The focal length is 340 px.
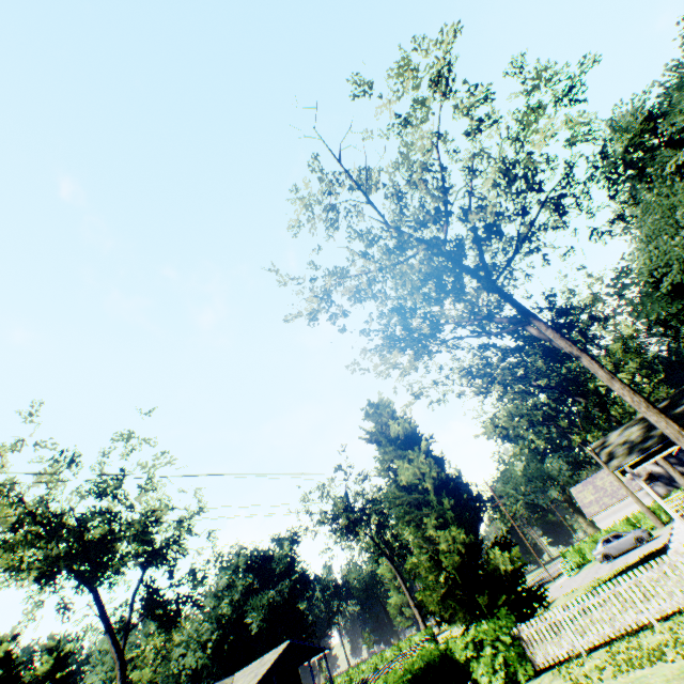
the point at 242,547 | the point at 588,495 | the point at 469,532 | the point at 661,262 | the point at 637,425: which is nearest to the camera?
the point at 469,532

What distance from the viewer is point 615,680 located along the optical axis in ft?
29.0

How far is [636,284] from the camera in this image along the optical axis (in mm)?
29281

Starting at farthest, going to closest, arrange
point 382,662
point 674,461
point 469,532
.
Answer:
point 674,461
point 382,662
point 469,532

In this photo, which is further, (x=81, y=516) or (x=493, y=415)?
(x=493, y=415)

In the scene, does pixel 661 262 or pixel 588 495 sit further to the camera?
pixel 588 495

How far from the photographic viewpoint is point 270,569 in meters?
60.0

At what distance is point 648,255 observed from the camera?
25.5 m

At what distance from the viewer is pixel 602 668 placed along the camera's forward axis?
386 inches

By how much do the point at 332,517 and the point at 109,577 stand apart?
25.5 meters

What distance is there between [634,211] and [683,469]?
117ft

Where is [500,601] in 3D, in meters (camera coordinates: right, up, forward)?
(7.79, -12.73, 16.80)

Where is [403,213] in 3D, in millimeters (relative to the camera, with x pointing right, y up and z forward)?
(3203, 6713, 17828)

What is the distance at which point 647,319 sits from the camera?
110ft

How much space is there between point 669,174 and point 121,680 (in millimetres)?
51967

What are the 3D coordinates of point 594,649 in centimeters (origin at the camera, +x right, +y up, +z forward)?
(865, -1051, 1170)

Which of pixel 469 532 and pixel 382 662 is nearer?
pixel 469 532

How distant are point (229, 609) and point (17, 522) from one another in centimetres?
4493

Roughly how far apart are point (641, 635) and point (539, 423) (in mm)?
34763

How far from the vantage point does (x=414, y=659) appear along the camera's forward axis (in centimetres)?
1257

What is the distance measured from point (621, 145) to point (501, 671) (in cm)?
3817

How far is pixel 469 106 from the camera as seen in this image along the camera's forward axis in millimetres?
16062

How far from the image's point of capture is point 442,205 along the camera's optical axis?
56.5 feet
